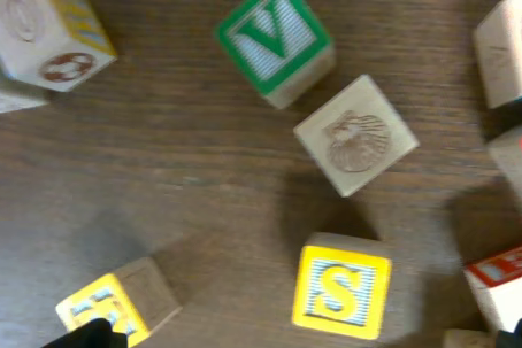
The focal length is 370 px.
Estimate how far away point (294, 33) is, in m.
0.128
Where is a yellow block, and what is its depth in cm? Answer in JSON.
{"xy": [343, 276], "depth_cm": 13.4}
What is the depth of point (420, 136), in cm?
15.5
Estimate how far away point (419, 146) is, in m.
0.155
